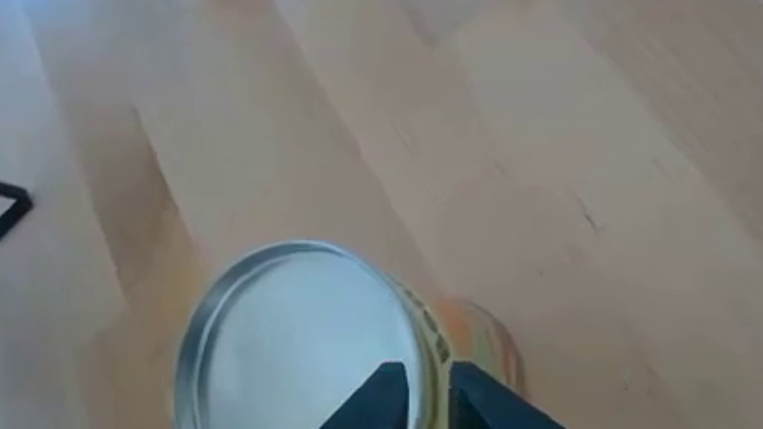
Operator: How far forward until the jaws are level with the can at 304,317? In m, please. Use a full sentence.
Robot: The fingertips would draw even with the can at 304,317 after a forward move of 0.032 metres.
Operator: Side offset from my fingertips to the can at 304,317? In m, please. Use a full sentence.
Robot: The horizontal offset in the image from the tool tip to the can at 304,317 is 0.025 metres to the left.
